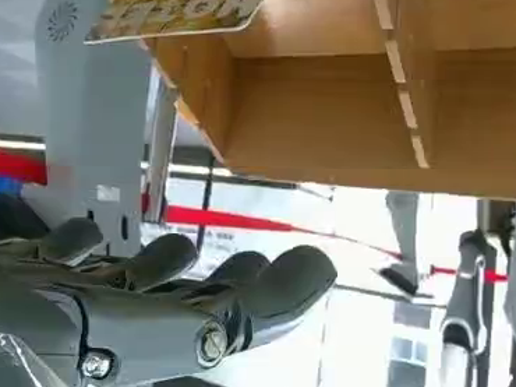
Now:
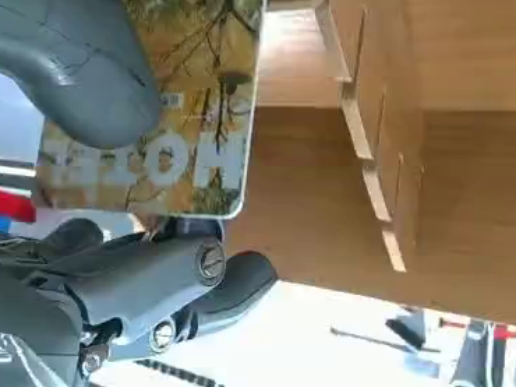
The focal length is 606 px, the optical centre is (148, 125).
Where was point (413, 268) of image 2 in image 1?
[434, 165]
